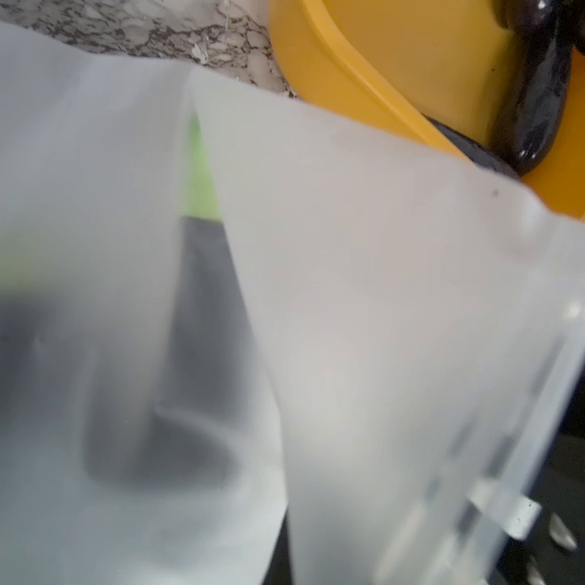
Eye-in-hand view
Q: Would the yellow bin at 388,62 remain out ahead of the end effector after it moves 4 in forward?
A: yes
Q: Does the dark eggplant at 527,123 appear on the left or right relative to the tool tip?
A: right
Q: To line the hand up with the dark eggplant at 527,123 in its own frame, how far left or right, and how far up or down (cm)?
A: 15.8 cm to the right; 8.7 cm up
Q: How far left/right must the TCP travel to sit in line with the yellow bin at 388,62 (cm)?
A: 5.4 cm to the right
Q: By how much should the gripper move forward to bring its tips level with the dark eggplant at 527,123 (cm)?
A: approx. 20.3 cm
